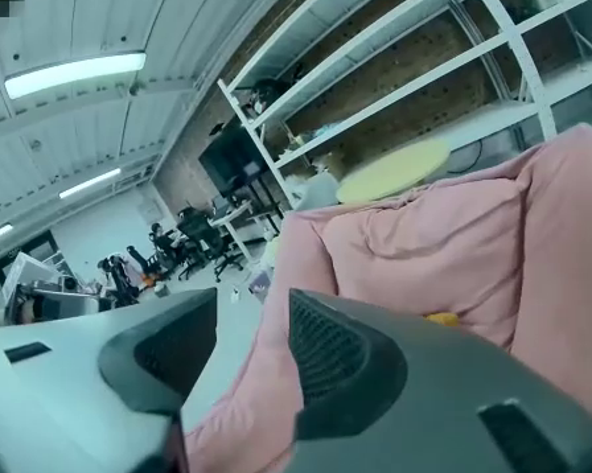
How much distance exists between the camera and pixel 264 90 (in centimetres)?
140.5

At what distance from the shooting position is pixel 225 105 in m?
2.358

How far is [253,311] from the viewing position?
2.136 metres

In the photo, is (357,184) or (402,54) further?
(402,54)

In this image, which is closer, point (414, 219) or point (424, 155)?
point (414, 219)

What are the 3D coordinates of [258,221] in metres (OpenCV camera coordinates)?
(-0.592, -0.234, 3.151)

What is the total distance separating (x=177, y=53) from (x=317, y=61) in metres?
1.805

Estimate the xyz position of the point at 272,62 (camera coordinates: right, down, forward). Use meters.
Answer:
(-0.149, -1.592, 1.423)

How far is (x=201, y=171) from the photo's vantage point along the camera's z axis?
347.2 cm

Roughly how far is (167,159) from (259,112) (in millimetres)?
3659

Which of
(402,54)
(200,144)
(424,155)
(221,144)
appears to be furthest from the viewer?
(200,144)

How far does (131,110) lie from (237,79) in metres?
2.109

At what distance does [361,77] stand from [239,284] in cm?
279.5

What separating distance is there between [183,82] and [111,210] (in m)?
4.103

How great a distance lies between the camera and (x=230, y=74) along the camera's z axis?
6.591 ft

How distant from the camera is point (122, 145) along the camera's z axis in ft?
8.873

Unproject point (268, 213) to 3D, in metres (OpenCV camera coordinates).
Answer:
(-0.366, -0.313, 2.729)

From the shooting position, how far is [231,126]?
2.035 metres

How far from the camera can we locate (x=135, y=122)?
233.5 centimetres

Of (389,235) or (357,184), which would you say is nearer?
(389,235)

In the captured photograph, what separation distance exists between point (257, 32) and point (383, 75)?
5.044 ft

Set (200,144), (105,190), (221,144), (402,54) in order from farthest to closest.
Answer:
1. (105,190)
2. (200,144)
3. (221,144)
4. (402,54)

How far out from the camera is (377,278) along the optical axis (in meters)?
0.397
